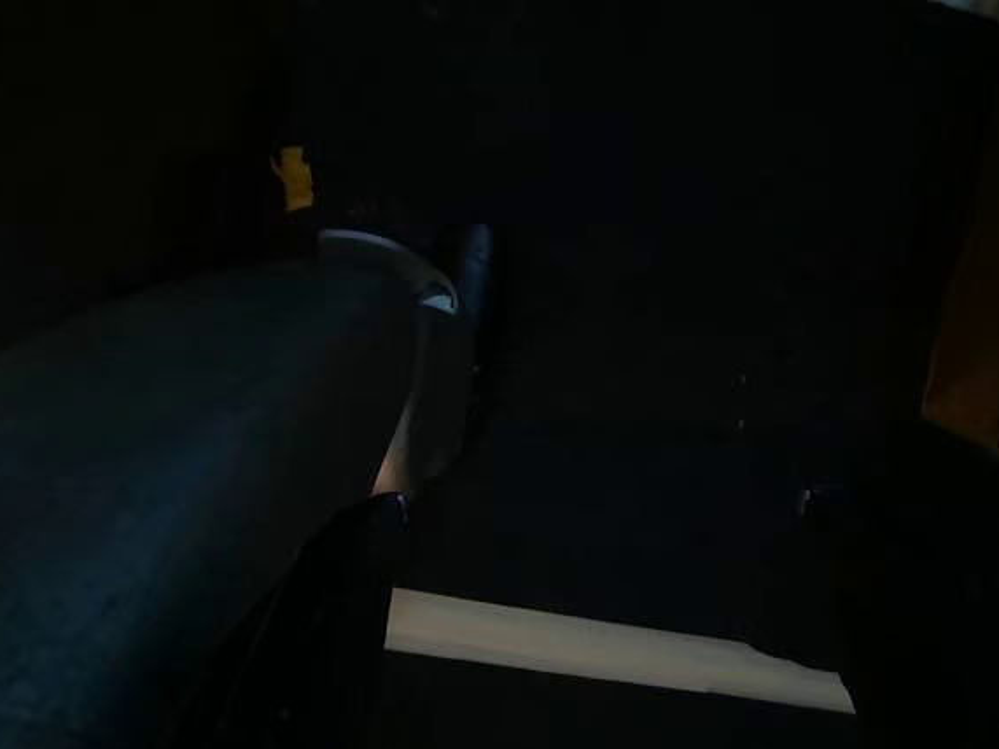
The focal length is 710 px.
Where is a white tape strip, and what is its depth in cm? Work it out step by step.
Pixel: (434, 625)
Opposite edges: (618, 679), (626, 625)
Size in pixels = √((626 - 618)² + (679 - 625)²) = 55 px
Real size ≈ 5.6 cm
Depth = focal length · real size / size in pixels = 710 · 5.6 / 55 = 72.3 cm
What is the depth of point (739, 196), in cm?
61.0
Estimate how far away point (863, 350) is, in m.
0.640
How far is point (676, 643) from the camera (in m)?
0.696
